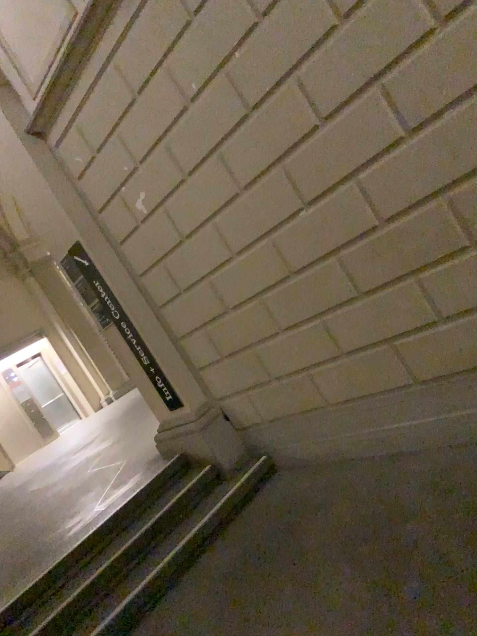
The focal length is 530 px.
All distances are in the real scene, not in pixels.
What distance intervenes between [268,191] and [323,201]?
0.34m

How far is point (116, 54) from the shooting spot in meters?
3.15

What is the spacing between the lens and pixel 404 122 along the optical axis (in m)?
2.26

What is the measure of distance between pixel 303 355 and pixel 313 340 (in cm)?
15

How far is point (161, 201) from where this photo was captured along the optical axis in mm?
3457

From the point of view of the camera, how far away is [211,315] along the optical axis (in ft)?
11.9

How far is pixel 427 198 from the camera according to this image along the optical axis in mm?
2348

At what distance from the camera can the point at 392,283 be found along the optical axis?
2648mm

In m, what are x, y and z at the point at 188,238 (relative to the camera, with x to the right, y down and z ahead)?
(-0.31, -0.47, 3.44)

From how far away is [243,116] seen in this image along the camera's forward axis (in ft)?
9.07

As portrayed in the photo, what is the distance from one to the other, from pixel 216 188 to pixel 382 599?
222cm

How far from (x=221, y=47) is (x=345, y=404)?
2.11 meters

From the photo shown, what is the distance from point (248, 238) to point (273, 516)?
169cm

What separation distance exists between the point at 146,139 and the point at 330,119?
1.31 metres

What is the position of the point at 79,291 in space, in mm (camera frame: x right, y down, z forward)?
(-1270, -166, 4262)

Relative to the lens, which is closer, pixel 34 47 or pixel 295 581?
pixel 295 581

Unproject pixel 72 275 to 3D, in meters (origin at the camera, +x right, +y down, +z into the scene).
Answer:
(-1.34, -0.29, 4.28)

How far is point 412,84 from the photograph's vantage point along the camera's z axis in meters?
2.17

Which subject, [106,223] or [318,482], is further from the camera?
[106,223]

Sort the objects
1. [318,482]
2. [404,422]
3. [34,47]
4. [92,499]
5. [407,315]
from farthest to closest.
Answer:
[92,499] → [34,47] → [318,482] → [404,422] → [407,315]

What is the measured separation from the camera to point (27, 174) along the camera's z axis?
4.13 meters

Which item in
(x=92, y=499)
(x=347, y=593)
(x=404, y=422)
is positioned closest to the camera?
(x=347, y=593)

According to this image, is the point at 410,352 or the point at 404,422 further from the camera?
the point at 404,422
